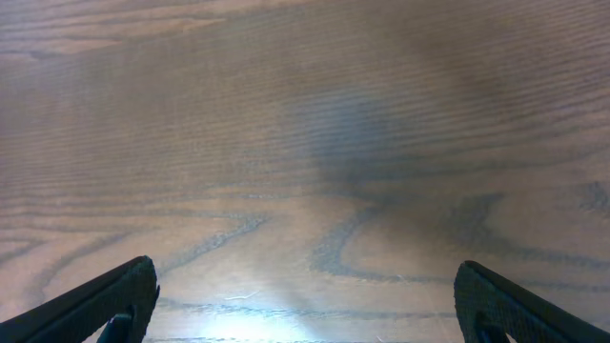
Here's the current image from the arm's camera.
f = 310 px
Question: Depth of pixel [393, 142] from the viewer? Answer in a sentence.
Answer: Pixel [393, 142] sits about 22.2 cm away.

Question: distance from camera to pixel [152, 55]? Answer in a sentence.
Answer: The camera is 27.9 cm from pixel [152, 55].

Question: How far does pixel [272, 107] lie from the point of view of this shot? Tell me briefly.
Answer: Maybe 24.6 cm.

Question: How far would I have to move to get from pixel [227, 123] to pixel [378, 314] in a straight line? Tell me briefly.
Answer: ~17.8 cm

